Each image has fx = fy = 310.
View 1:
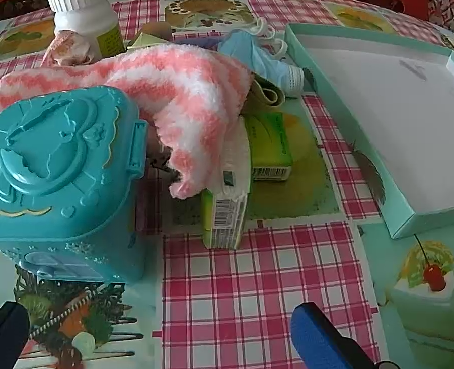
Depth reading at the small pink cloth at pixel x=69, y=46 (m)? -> In this image, the depth of the small pink cloth at pixel x=69, y=46 is roughly 0.210 meters.
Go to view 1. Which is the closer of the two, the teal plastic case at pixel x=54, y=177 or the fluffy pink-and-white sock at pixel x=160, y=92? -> Looking at the teal plastic case at pixel x=54, y=177 and the fluffy pink-and-white sock at pixel x=160, y=92, the camera sits closer to the teal plastic case.
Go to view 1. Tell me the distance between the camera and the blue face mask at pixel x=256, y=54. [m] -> The estimated depth of the blue face mask at pixel x=256, y=54 from the camera is 0.260 meters.
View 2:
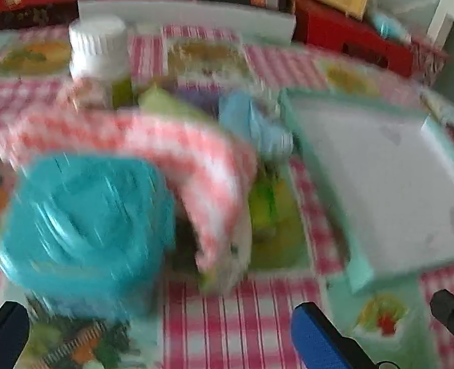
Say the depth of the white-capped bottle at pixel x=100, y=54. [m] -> The photo places the white-capped bottle at pixel x=100, y=54 at a depth of 0.233 meters.
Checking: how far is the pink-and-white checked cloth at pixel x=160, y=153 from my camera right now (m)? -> The pink-and-white checked cloth at pixel x=160, y=153 has a depth from the camera of 0.179 meters.
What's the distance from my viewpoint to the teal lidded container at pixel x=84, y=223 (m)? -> Measured from the camera, the teal lidded container at pixel x=84, y=223 is 0.128 meters away.
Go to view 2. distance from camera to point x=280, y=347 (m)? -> The z-distance from the camera to point x=280, y=347 is 0.194 meters.
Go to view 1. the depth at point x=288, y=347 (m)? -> The depth at point x=288, y=347 is 0.148 meters.
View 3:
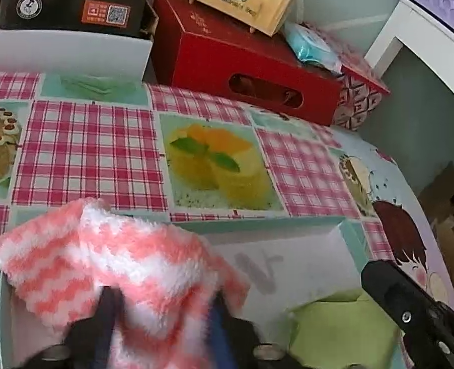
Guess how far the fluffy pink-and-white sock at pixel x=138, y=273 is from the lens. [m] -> In camera coordinates, the fluffy pink-and-white sock at pixel x=138, y=273 has a depth of 0.113 meters.
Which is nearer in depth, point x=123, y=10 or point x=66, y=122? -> Measured from the camera, the closer of point x=123, y=10 and point x=66, y=122 is point x=66, y=122.
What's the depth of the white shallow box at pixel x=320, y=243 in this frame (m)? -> The camera sees the white shallow box at pixel x=320, y=243 at a depth of 0.297 meters.
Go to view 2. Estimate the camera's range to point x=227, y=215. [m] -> Point x=227, y=215 lies at roughly 0.147 meters from the camera.
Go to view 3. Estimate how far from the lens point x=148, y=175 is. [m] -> As far as I can tell, point x=148, y=175 is 0.259 meters from the camera.
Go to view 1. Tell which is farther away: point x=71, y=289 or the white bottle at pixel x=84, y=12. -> Between the white bottle at pixel x=84, y=12 and point x=71, y=289, the one that lies farther from the camera is the white bottle at pixel x=84, y=12.
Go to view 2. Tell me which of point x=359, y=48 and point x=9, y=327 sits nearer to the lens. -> In the comparison between point x=359, y=48 and point x=9, y=327, the closer to the camera is point x=9, y=327.
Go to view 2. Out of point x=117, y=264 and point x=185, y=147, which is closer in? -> When point x=117, y=264 and point x=185, y=147 are compared by distance to the camera, the closer is point x=117, y=264.
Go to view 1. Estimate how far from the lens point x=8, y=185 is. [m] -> Point x=8, y=185 lies at roughly 0.097 meters from the camera.
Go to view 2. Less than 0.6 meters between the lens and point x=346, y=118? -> yes
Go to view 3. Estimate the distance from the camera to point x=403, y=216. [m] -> Seen from the camera, point x=403, y=216 lies at a depth of 0.418 meters.
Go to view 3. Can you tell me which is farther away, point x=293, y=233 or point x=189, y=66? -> Of point x=293, y=233 and point x=189, y=66, the more distant from the viewpoint is point x=189, y=66.
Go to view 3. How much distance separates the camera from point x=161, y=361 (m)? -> Seen from the camera, point x=161, y=361 lies at a depth of 0.110 meters.
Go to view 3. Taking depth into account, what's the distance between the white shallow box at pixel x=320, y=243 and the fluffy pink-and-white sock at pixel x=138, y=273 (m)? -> The 3D distance between the white shallow box at pixel x=320, y=243 and the fluffy pink-and-white sock at pixel x=138, y=273 comes to 0.226 meters.
